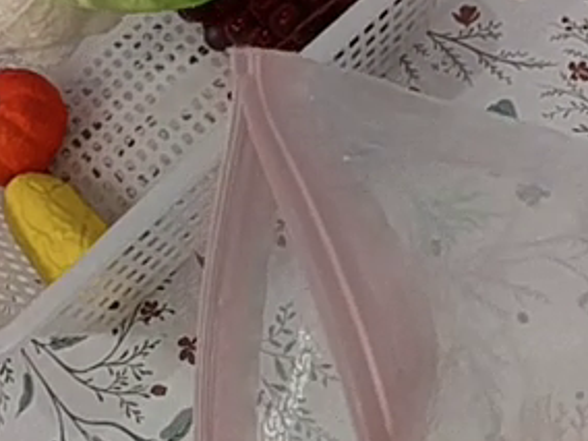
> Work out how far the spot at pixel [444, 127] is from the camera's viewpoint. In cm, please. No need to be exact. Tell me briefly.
Maybe 38 cm.
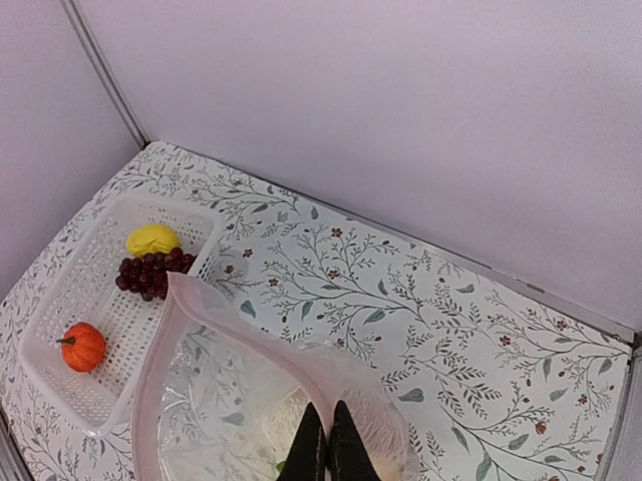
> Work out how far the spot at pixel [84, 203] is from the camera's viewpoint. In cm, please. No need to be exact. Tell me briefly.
Maybe 76 cm.
